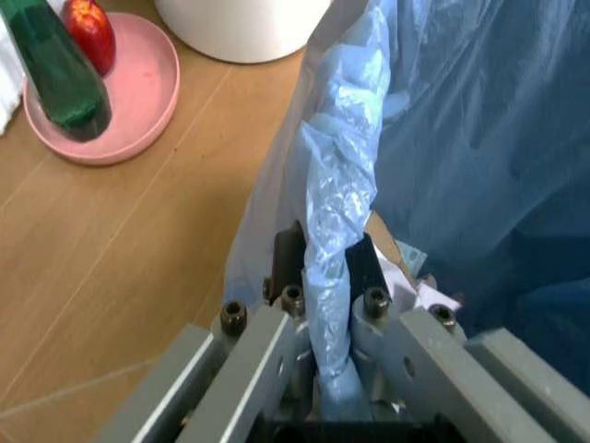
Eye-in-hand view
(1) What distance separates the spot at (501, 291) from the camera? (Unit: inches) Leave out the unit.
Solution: 9.2
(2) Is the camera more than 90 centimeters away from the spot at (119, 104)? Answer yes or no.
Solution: No
